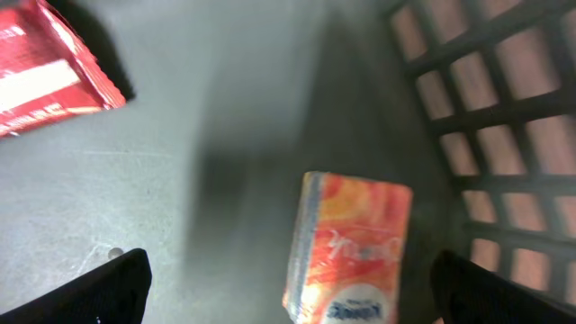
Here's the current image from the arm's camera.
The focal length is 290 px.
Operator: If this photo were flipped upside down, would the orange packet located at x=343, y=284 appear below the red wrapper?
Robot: no
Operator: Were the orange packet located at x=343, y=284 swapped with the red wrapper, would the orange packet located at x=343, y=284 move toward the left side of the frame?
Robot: yes
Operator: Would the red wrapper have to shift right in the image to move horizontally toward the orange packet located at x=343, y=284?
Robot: yes
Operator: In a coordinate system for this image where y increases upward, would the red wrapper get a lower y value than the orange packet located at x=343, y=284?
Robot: no
